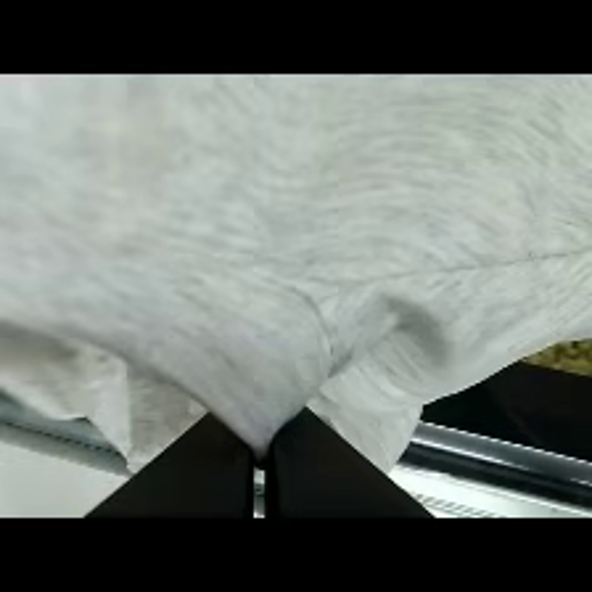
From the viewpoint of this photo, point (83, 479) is 35.8 centimeters away.
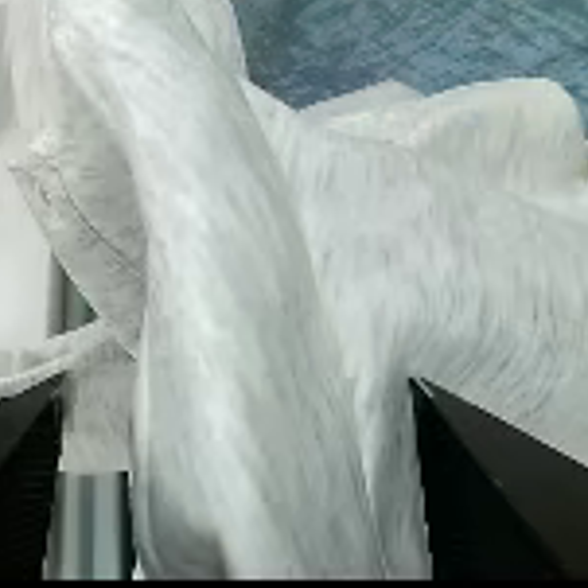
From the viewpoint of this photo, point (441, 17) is 57.0 centimeters away.
